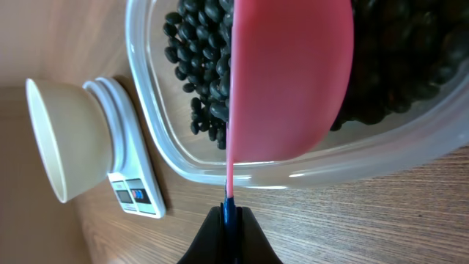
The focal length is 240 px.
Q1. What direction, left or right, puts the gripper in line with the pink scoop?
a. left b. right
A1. b.

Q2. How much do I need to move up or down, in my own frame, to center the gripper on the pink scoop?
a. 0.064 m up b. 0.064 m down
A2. a.

